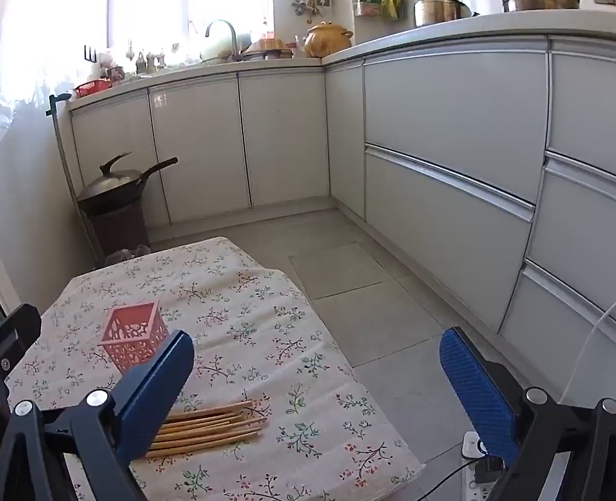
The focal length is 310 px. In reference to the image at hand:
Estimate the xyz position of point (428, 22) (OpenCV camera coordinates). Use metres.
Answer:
(0.417, -0.802, 0.793)

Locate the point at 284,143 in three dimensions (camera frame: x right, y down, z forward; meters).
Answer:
(-0.111, -0.496, 1.365)

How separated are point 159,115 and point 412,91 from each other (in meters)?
1.027

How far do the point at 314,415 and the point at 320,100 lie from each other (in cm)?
133.6

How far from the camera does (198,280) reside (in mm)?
575

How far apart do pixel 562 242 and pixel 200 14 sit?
6.864ft

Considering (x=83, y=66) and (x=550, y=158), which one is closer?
(x=550, y=158)

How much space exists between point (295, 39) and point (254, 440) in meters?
1.997

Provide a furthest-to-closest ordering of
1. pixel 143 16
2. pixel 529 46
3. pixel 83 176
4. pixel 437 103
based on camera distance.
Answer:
pixel 143 16 > pixel 83 176 > pixel 437 103 > pixel 529 46

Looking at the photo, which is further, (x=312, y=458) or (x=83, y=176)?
(x=83, y=176)

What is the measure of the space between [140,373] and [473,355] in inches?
4.24

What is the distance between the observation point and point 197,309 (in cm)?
51.3

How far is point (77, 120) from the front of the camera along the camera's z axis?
985mm

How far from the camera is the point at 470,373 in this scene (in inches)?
3.36

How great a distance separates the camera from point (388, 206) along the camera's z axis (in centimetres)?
102.4

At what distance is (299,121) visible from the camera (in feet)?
4.380

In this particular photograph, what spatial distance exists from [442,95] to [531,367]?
68.2 cm

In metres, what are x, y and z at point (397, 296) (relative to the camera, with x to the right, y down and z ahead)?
(0.281, 0.145, 0.931)

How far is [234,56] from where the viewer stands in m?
1.422

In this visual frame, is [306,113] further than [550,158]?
Yes

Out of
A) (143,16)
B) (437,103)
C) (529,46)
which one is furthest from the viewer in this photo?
(143,16)

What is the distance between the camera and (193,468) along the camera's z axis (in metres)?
0.254

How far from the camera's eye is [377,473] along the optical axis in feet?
0.803
